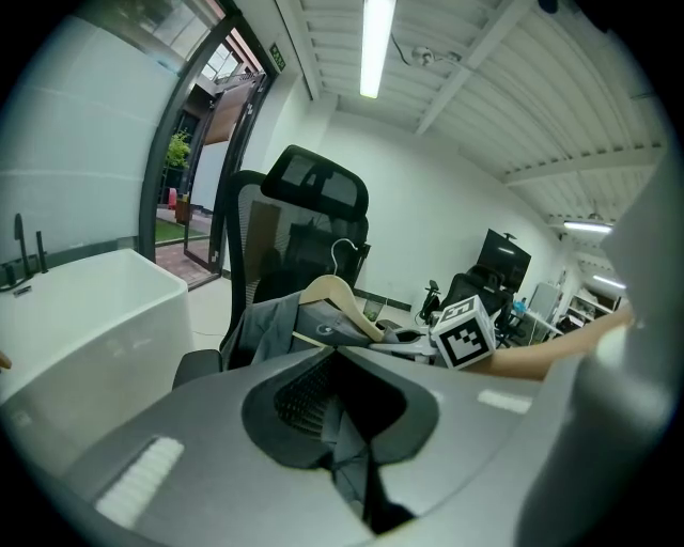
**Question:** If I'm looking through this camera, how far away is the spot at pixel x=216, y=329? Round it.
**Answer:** 117 centimetres.

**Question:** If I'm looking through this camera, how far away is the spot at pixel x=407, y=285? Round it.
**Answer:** 244 centimetres.

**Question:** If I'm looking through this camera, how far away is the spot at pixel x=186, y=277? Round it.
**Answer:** 155 centimetres.

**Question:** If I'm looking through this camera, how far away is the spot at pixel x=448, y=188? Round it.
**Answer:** 200 centimetres.

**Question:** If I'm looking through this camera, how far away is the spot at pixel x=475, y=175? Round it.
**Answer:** 188 centimetres.

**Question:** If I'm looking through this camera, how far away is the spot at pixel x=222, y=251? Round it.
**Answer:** 174 centimetres.

